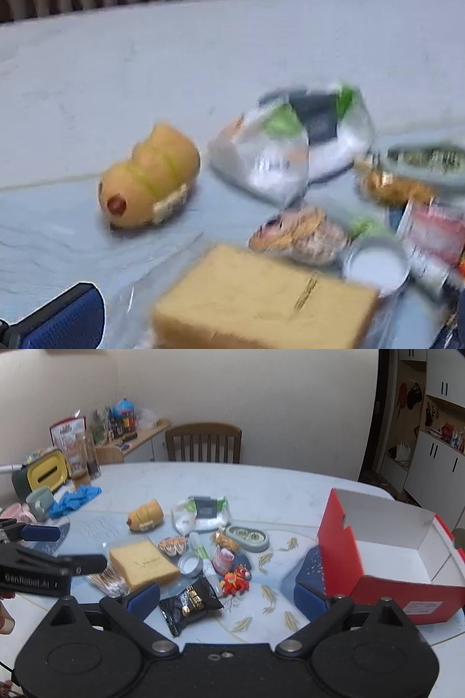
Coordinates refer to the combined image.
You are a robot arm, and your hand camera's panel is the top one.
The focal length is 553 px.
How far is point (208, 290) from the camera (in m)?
0.28
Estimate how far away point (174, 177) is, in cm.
35.1
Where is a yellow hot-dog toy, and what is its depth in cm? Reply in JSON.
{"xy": [150, 174], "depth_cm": 34.2}
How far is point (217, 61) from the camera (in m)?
0.54
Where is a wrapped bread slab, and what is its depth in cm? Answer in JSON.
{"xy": [269, 328], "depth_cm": 25.8}
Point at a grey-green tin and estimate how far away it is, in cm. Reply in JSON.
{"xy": [430, 167], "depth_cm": 40.2}
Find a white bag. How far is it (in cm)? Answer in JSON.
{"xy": [291, 137], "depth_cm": 38.3}
